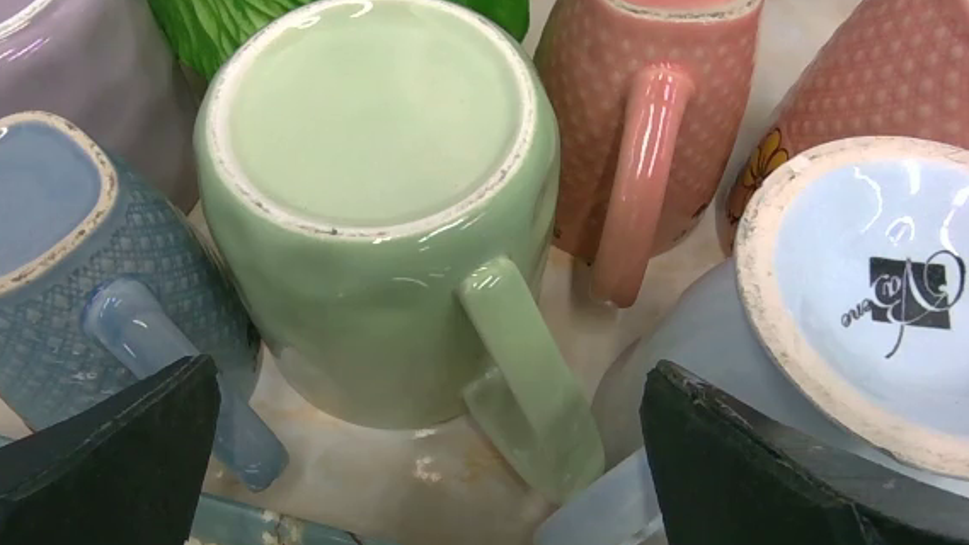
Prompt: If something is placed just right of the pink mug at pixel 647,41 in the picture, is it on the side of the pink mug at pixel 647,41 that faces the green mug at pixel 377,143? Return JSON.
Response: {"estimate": "no"}

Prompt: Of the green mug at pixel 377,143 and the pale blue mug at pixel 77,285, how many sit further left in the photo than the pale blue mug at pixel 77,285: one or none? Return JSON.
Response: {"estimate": "none"}

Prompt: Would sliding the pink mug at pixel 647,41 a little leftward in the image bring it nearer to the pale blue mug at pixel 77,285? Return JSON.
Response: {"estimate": "yes"}

